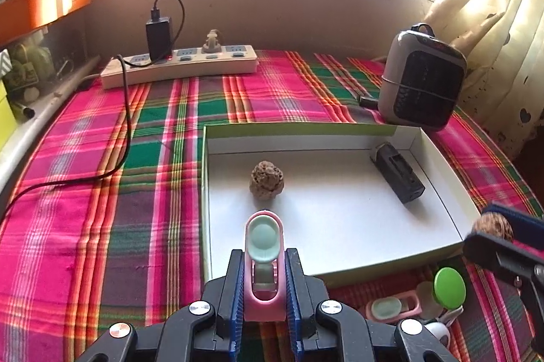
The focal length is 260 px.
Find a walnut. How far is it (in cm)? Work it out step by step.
Position in the image: (266, 183)
Endpoints: (266, 161), (266, 199)
Size in the image = 199 - 161 = 38 px
True size ≈ 3.0 cm
Depth = focal length · true size / size in the image = 260 · 3.0 / 38 = 20.5 cm
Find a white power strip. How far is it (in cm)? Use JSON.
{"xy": [235, 59], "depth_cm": 36.2}
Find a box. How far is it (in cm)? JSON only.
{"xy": [351, 232], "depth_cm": 20.2}
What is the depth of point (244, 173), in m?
0.234
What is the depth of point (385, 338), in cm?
6.5
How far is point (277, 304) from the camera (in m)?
0.098
